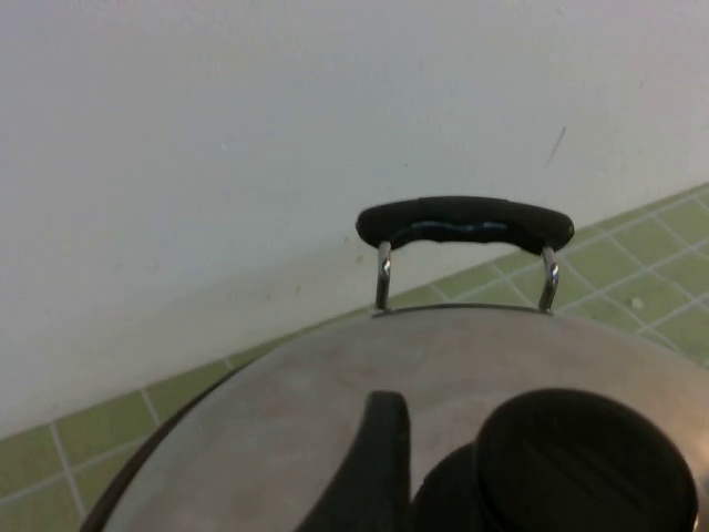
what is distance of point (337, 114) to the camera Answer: Depth: 0.347 metres.
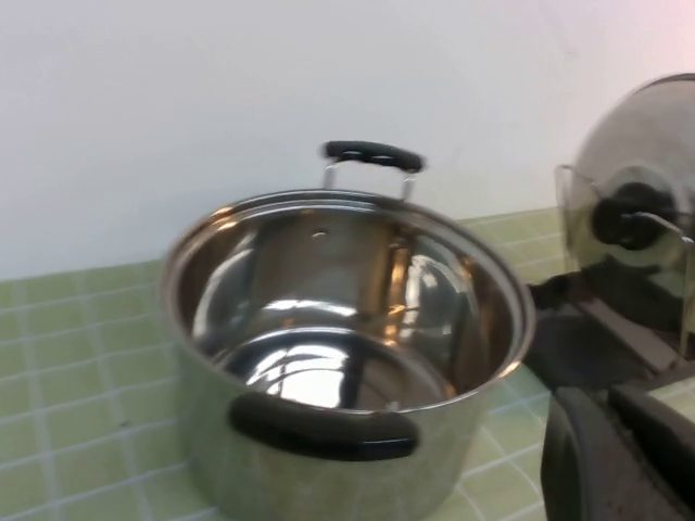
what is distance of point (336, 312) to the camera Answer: Depth: 0.553 metres.
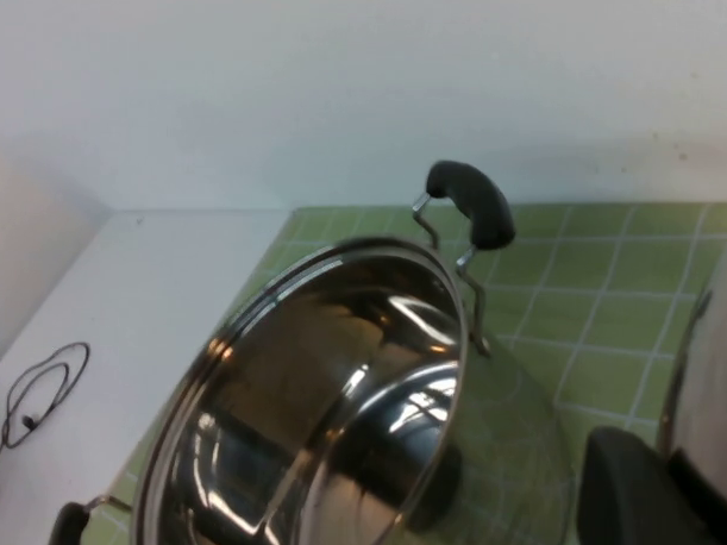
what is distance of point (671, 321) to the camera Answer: Depth: 0.407 metres.
